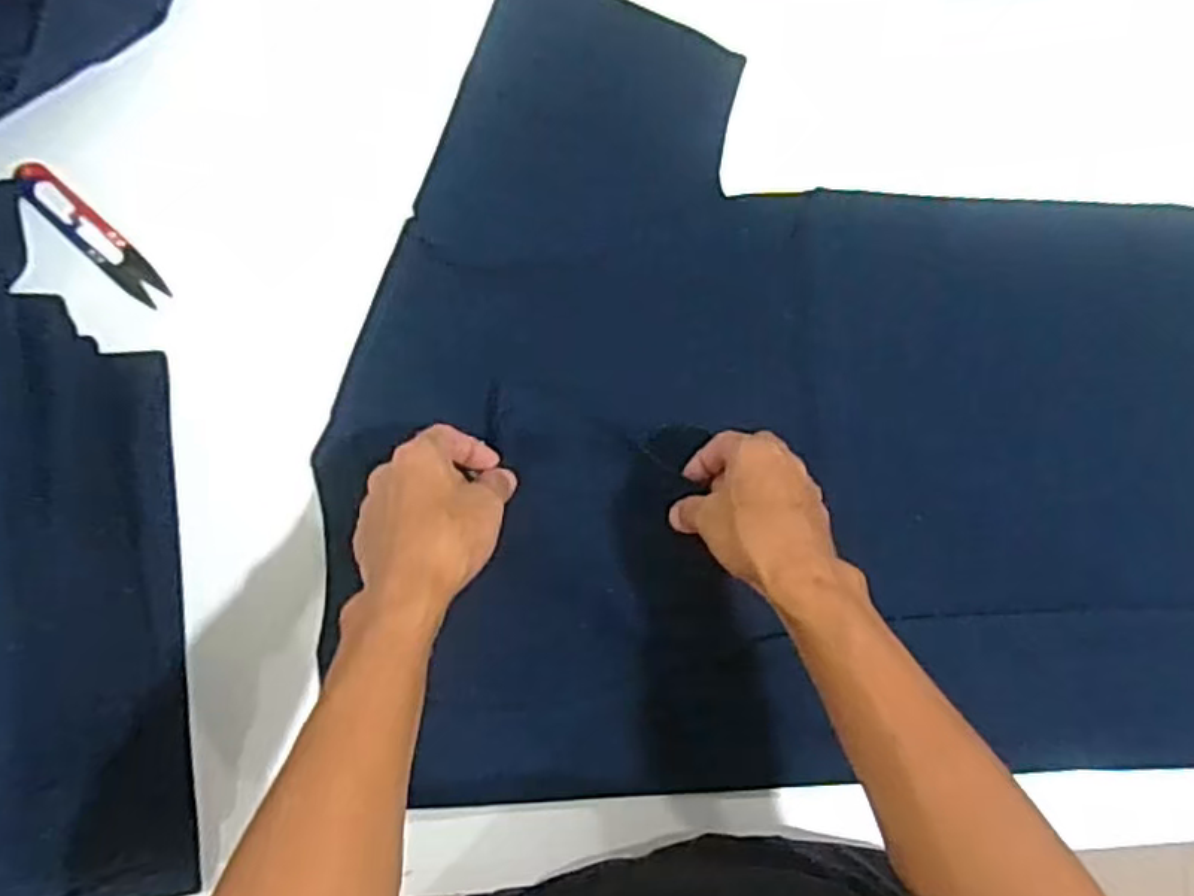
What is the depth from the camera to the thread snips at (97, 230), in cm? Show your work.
Edges: (16, 166), (162, 299)
Physical span across the view ≈ 12.6 cm
Span in the image = √((162 − 16)² + (299 − 166)²) = 197 px
Focal length ≈ 890 px
Depth = focal length × physical span / span in the image = 890 × 12.6 / 197 = 56.9 cm
